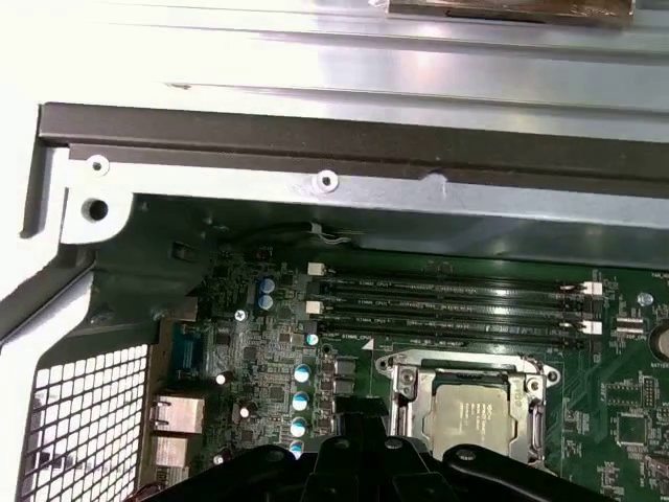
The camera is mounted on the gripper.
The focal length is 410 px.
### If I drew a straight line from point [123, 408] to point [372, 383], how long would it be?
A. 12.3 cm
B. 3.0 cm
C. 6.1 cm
A

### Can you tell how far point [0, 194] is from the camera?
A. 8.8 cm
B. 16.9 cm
A

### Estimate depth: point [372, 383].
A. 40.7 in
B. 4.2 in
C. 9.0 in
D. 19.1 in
C

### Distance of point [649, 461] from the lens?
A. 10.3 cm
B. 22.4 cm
B

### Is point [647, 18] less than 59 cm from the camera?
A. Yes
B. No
A

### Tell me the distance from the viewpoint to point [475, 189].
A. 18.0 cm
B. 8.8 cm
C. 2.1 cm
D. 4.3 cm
B

